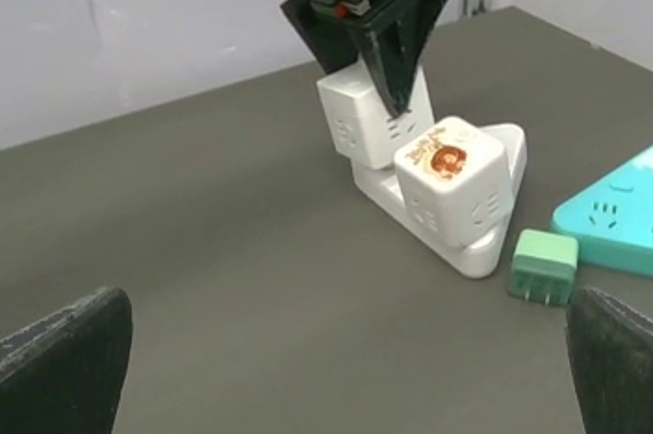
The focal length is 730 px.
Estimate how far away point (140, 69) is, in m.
0.754
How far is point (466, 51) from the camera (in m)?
0.801
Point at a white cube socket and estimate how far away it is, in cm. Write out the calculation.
Location: (451, 171)
Opposite edges: (425, 134), (490, 229)
Size in the image = √((490 - 425)² + (229 - 134)²) = 115 px
True size ≈ 7.5 cm
Distance from the camera = focal length · true size / size in the image = 730 · 7.5 / 115 = 47.6 cm
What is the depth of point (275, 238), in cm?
54.0
